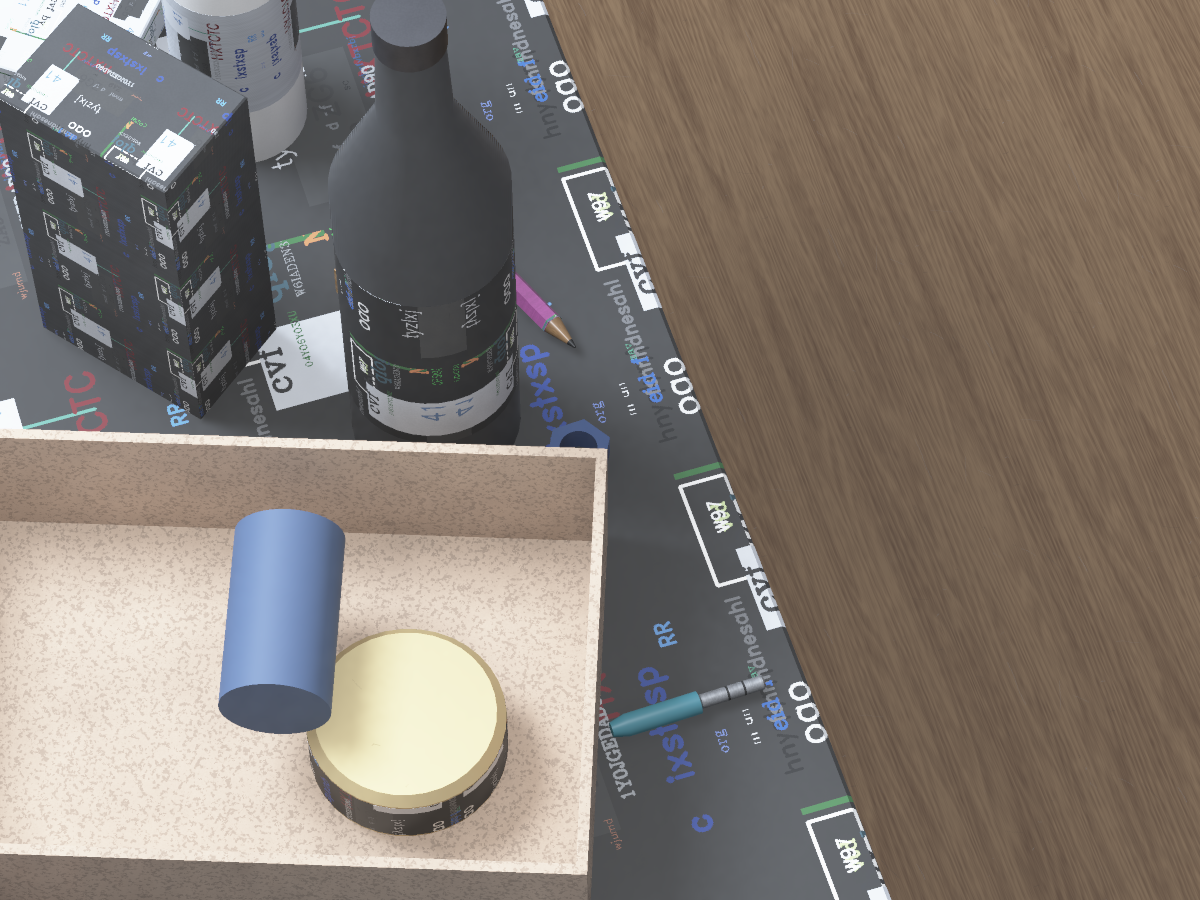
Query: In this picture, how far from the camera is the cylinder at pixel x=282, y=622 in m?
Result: 1.81 metres.
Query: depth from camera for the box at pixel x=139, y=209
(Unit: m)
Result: About 1.82 metres from the camera.
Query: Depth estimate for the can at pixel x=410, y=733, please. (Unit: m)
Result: Maybe 1.83 metres.
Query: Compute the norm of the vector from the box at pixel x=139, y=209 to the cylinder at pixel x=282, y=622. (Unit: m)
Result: It comes to 0.18 metres.
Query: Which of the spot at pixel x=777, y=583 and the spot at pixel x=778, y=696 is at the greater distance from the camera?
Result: The more distant is the spot at pixel x=777, y=583.
